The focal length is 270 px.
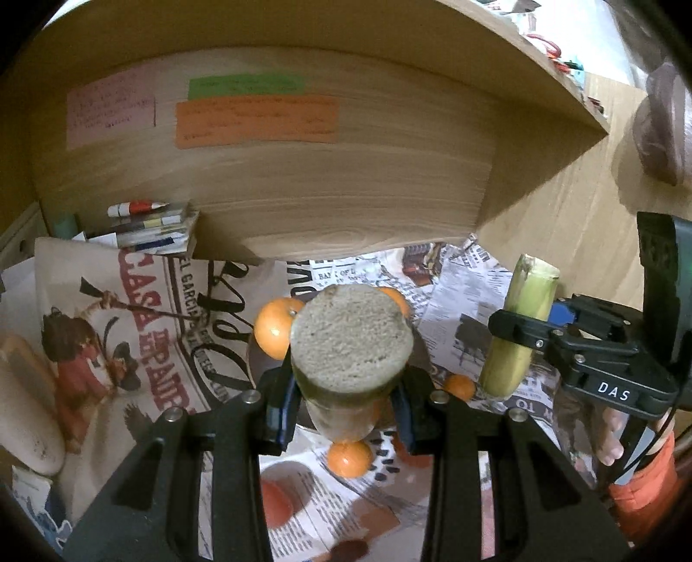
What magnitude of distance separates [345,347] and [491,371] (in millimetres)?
143

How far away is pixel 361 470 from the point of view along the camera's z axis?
0.164m

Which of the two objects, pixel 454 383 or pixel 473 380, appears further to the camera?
pixel 473 380

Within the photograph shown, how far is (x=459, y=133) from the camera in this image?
0.367 metres

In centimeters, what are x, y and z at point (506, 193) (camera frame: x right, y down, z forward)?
(29.4, -15.7, 40.9)

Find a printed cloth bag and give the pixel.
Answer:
(130,337)

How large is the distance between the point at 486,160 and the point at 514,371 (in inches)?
16.36

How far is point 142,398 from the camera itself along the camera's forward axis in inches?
7.55

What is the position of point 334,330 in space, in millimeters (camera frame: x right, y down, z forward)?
(-4, 15, 79)

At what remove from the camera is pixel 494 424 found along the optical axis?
6.4cm

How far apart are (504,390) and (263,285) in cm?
31.5

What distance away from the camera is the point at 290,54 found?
22.8 centimetres

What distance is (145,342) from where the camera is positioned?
0.725 ft

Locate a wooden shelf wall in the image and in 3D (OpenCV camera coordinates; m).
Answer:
(329,186), at (-0.025, -0.129, 0.357)

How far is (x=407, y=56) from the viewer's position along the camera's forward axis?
0.237 metres

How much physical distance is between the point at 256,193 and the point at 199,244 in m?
0.108

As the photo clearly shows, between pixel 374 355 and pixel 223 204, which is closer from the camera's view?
pixel 374 355

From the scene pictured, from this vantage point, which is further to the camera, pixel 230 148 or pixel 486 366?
pixel 230 148

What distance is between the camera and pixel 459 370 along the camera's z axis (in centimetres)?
28.7
